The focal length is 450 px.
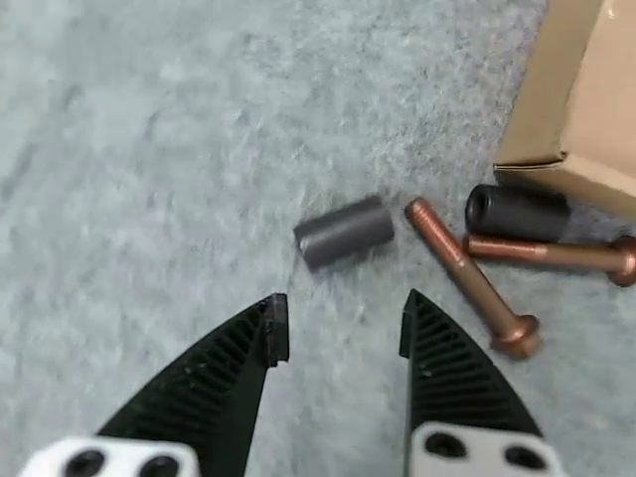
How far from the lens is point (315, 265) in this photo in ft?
0.531

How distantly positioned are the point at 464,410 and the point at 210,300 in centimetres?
11.0

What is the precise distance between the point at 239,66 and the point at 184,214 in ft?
0.194

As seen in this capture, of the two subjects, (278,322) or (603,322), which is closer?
(278,322)

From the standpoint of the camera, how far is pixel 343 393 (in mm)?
182

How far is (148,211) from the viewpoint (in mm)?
169

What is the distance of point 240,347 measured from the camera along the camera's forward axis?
11.2 centimetres

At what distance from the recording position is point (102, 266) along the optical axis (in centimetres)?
16.9

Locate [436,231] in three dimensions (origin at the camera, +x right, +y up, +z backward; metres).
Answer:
(0.050, 0.001, -0.168)

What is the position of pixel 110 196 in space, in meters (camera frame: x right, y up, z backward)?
(-0.071, 0.013, -0.168)

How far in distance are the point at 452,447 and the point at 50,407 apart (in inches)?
6.14

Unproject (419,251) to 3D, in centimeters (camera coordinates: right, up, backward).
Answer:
(4.6, -0.8, -18.0)

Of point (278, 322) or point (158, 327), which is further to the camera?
point (158, 327)

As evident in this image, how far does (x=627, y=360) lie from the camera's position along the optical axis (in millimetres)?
189

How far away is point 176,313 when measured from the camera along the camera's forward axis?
0.172 metres

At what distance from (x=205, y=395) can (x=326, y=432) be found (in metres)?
0.105

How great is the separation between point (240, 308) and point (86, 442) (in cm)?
10.0

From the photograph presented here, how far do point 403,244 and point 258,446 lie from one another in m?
0.099

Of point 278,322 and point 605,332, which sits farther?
point 605,332

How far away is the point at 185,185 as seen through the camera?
0.557ft

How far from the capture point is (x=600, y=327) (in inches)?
7.38
